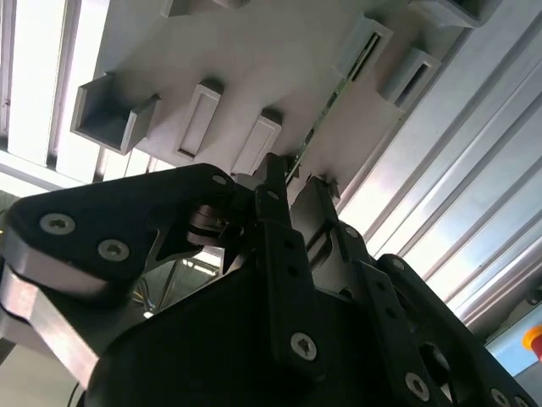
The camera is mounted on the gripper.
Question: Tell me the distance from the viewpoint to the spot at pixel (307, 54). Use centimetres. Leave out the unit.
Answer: 22.3

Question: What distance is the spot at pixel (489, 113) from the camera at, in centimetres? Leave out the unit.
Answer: 24.5

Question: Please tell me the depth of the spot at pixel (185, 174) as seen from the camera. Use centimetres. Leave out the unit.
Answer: 10.9

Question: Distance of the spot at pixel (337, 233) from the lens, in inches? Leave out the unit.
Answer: 4.8

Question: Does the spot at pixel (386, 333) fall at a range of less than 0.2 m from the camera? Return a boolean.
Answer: true

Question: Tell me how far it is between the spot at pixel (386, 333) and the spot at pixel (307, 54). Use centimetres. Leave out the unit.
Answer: 19.4

